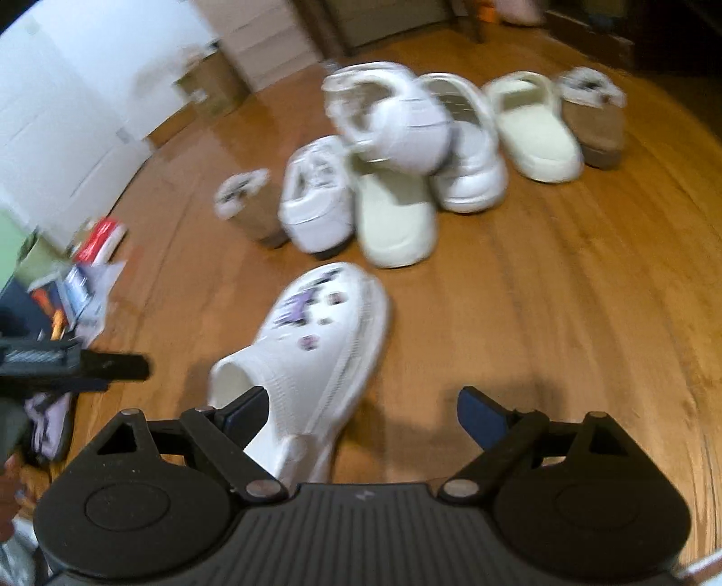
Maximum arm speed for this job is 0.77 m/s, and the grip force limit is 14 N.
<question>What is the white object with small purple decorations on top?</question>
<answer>It is a white clog-style shoe.</answer>
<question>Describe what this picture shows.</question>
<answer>A black gripper is held over a wooden floor where several white, pale green and brown shoes are scattered, with assorted clutter off to the left.</answer>
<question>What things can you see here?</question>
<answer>Shoes, black gripper, wooden floor, cardboard box, clutter</answer>
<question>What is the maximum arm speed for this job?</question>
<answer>The maximum arm speed is 0.77 m/s.</answer>
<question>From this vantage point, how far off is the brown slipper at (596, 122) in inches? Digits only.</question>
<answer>10.8</answer>
